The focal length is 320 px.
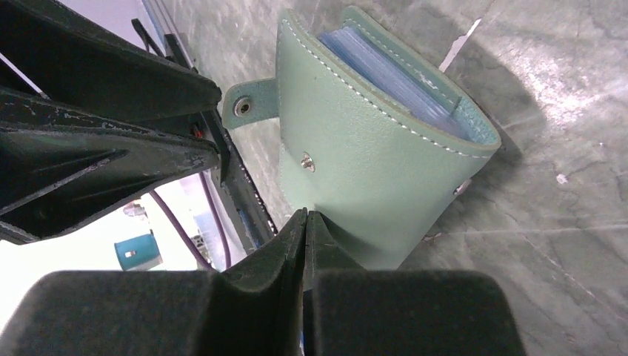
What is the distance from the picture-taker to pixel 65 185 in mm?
135

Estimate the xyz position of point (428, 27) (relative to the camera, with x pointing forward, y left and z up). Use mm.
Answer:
(96, -32, 44)

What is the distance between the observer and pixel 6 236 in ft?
0.429

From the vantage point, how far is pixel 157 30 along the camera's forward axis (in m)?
0.464

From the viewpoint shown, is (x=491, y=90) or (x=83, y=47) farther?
(x=83, y=47)

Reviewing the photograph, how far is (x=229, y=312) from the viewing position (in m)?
0.038

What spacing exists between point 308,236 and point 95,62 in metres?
0.116

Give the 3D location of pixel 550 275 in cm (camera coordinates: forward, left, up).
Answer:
(8.6, -6.2, -2.7)

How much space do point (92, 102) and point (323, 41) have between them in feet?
0.339

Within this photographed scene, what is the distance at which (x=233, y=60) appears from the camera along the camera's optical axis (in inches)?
9.62

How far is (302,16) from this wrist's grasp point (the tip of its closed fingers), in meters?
0.093

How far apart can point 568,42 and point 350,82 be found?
49mm

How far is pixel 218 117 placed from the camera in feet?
1.088

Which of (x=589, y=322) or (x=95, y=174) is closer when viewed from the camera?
(x=589, y=322)

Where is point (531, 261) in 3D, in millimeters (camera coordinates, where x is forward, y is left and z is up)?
(89, -59, -24)

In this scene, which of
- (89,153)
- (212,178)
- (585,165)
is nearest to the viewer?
(585,165)

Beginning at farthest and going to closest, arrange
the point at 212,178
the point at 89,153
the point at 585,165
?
the point at 212,178, the point at 89,153, the point at 585,165

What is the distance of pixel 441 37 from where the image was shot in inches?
3.66

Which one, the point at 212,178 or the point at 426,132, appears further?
the point at 212,178

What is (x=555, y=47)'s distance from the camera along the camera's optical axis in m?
0.070

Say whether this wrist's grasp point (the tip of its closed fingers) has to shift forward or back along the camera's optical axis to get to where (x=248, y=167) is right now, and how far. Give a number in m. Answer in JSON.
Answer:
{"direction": "forward", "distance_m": 0.142}

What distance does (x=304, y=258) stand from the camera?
0.096 metres

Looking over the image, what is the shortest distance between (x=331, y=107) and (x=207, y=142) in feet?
0.238

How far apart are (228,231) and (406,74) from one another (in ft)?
1.329

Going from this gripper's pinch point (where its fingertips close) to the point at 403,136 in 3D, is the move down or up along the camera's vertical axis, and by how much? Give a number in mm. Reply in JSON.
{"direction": "up", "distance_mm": 29}

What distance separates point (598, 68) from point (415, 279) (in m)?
0.066

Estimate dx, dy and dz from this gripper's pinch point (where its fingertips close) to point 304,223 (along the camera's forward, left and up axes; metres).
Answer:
(-0.027, 0.000, 0.001)
